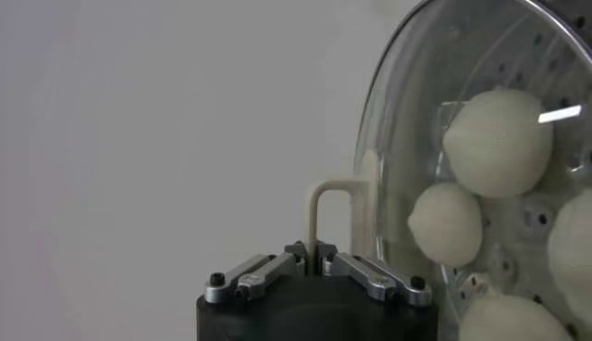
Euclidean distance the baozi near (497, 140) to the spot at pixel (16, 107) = 26 in
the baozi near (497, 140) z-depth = 7 in
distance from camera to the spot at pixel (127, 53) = 20 in
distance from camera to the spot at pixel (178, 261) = 20 in
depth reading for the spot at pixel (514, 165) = 7 in
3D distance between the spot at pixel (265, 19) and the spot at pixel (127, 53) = 9 in
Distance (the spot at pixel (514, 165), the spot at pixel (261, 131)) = 15 in
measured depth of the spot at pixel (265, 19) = 20 in
